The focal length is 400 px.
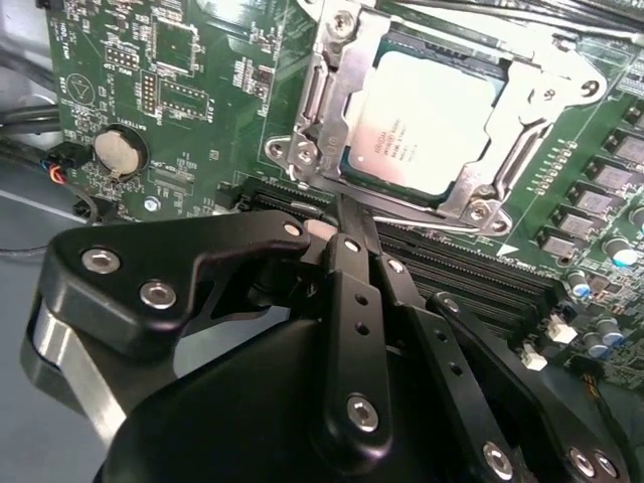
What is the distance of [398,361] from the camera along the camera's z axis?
9.0cm

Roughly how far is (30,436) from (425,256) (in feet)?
0.503

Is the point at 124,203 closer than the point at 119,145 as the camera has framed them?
No

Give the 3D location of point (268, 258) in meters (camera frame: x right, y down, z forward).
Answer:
(-0.013, 0.005, 0.103)

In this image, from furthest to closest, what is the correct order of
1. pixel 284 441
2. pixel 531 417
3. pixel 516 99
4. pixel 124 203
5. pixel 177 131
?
1. pixel 124 203
2. pixel 177 131
3. pixel 516 99
4. pixel 531 417
5. pixel 284 441

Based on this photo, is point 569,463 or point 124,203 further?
point 124,203

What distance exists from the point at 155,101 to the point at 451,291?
15.1 cm

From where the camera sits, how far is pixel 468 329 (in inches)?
4.31

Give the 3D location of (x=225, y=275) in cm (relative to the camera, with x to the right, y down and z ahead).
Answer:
(-2.2, 0.8, 9.3)

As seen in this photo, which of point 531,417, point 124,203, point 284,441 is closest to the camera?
point 284,441

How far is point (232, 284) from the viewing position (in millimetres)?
102

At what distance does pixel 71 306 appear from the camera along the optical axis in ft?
0.214

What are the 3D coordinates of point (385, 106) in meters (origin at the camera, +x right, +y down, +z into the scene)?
(0.022, -0.046, 0.136)

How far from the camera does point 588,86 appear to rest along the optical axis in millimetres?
127

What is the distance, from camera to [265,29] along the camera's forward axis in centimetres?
13.7

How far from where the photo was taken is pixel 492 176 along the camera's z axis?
0.474 feet

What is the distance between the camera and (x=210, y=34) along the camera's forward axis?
0.464ft

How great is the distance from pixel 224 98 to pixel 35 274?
107mm

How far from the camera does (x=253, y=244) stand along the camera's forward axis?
9.6cm

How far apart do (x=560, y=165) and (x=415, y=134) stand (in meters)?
0.055

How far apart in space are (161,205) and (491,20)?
15.4 cm

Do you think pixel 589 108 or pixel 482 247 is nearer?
pixel 589 108

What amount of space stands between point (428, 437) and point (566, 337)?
0.123 m
